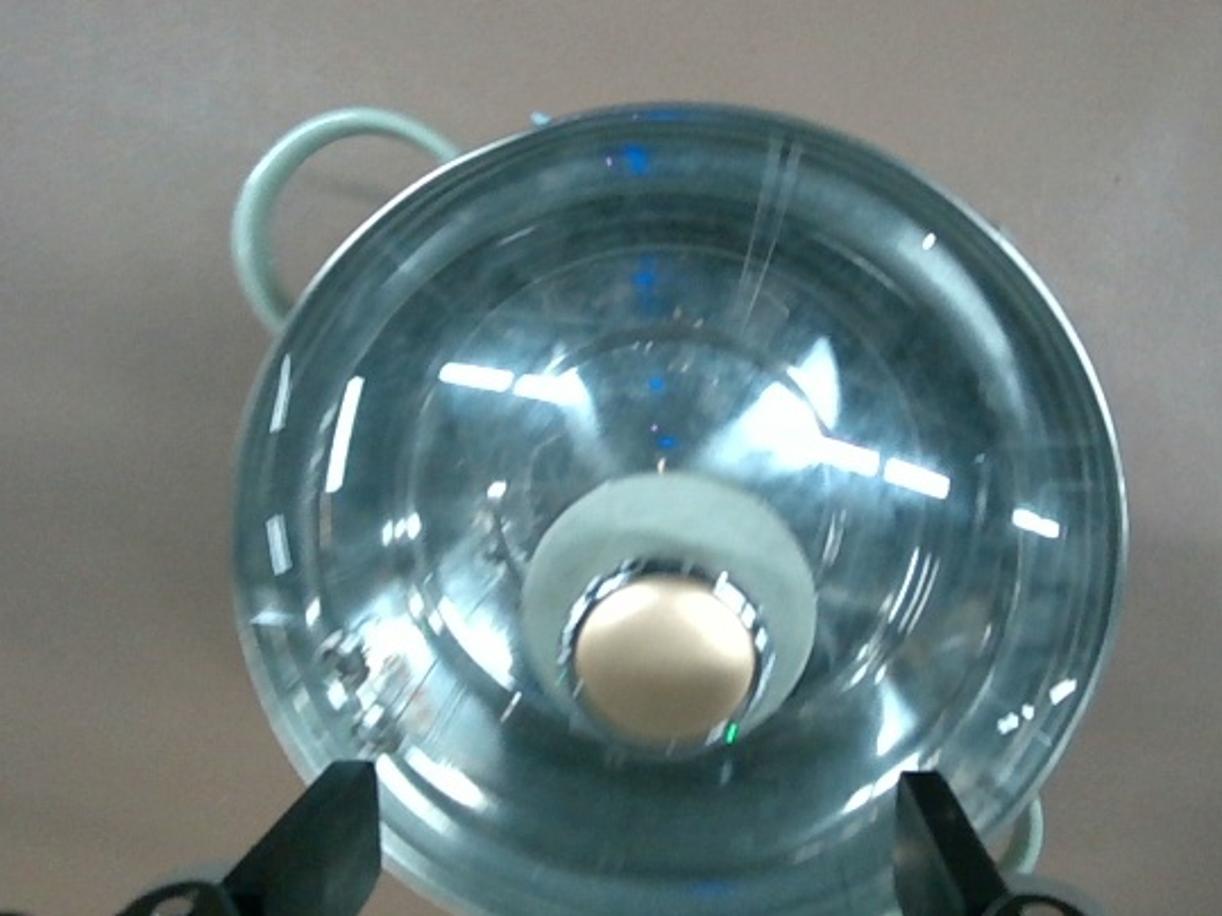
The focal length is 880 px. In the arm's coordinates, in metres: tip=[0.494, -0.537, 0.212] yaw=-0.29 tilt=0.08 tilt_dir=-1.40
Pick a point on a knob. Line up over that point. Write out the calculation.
Knob: at (667, 651)
Going straight down, the gripper lands at: (641, 760)
Error right in the picture ≈ 0.006 m
Error up in the picture ≈ 0.025 m
Picture right, in the arm's axes = (cos(yaw), sin(yaw)) = (cos(-0.29), sin(-0.29)) = (0.958, -0.286)
Picture up, in the arm's axes = (-sin(yaw), cos(yaw)) = (0.286, 0.958)
Move = error right * picture right + error up * picture up = 0.006 * (0.958, -0.286) + 0.025 * (0.286, 0.958) = (0.013, 0.022) m
Target = tip + move = (0.494, -0.537) + (0.013, 0.022) = (0.507, -0.515) m
Distance to move = sqrt(0.013^2 + 0.022^2) = 0.026 m
Lined up before the move (within 0.02 m)? 0.026 >= 0.02, so no
